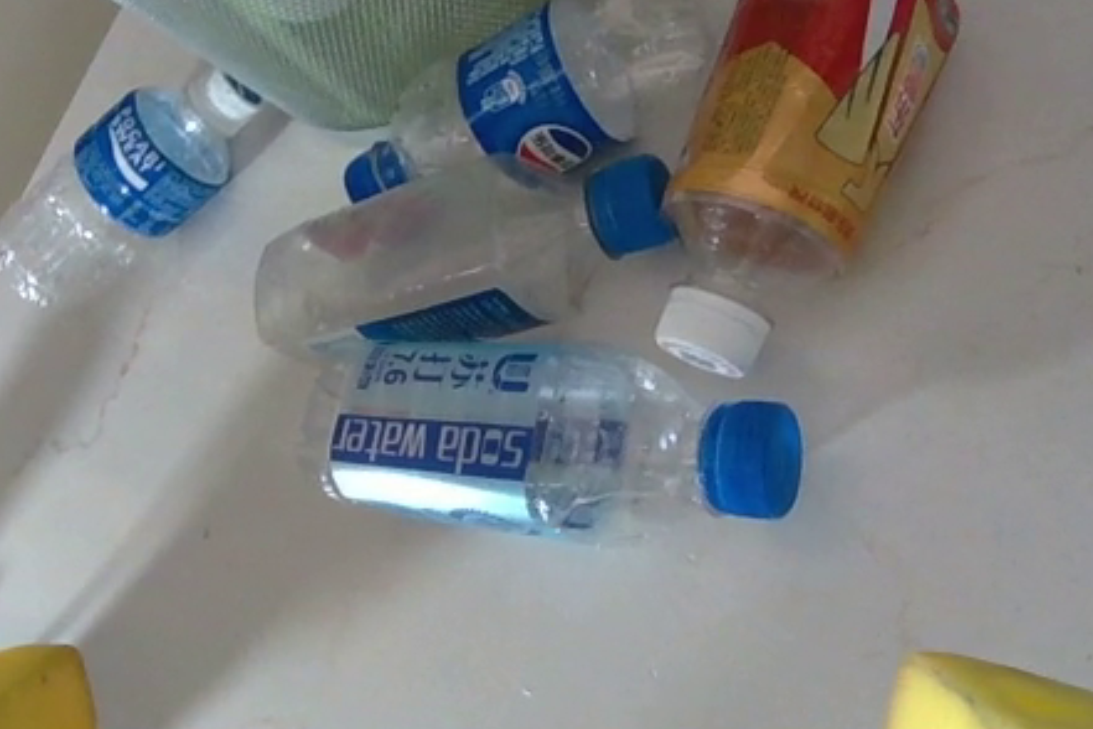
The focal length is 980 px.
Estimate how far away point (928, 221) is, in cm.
29.5
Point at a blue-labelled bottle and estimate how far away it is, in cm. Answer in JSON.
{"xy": [511, 437], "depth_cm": 28.3}
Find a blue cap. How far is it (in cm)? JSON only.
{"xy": [754, 447], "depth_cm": 25.6}
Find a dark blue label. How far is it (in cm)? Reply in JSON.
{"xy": [521, 107], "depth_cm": 33.9}
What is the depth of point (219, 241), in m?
0.496
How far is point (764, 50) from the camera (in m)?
0.280
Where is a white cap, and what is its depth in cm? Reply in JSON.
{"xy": [710, 331], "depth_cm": 27.9}
